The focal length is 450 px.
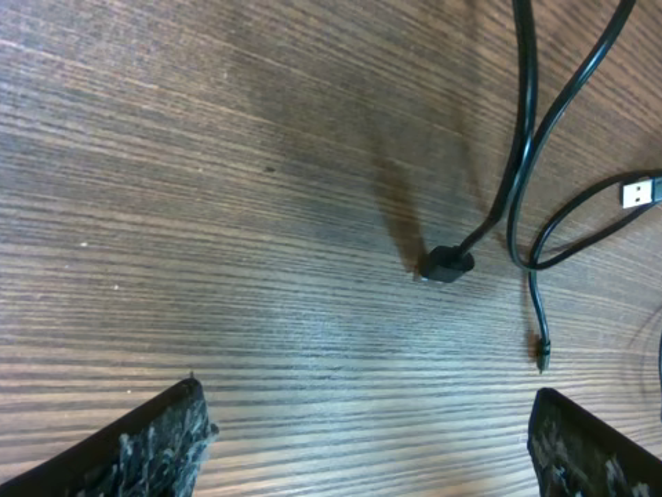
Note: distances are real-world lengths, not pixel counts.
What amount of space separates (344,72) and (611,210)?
0.496ft

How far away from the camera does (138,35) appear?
0.345 ft

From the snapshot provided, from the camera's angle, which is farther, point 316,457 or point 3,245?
point 316,457

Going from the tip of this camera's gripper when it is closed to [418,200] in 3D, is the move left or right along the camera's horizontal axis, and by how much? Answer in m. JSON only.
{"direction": "right", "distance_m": 0.022}

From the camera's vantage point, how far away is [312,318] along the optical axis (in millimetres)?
162

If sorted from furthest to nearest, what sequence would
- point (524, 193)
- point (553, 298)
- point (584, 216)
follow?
point (553, 298) → point (584, 216) → point (524, 193)

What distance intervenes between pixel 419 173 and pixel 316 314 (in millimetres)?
61

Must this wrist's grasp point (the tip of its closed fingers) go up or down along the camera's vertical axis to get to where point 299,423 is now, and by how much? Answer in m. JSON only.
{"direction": "down", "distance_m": 0.037}

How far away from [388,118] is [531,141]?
6.1 centimetres

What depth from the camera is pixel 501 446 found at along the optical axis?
10.39 inches

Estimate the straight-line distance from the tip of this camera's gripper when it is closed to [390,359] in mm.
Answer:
96

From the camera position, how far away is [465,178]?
158 millimetres

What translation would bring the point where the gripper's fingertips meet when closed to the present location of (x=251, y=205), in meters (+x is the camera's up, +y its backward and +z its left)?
(0.047, -0.039, 0.031)

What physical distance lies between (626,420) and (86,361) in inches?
14.64

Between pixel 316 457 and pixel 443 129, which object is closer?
pixel 443 129

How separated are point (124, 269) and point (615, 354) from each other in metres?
0.28

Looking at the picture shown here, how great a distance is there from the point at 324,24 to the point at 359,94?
21 mm

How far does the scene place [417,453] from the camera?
0.755 ft

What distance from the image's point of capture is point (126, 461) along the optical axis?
7.0cm

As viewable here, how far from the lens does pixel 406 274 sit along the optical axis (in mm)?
168

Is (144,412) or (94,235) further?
(94,235)

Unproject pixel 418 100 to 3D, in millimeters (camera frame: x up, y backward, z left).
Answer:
(46, -137, -27)

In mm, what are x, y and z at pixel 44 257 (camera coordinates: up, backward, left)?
(-2, -120, 72)

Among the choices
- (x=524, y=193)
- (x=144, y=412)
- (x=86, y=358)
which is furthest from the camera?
(x=524, y=193)

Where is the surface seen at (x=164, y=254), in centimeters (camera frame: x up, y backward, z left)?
(-0.2, -13.1, 4.6)

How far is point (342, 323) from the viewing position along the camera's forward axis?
0.551 ft

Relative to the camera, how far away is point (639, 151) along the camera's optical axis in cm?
18.6
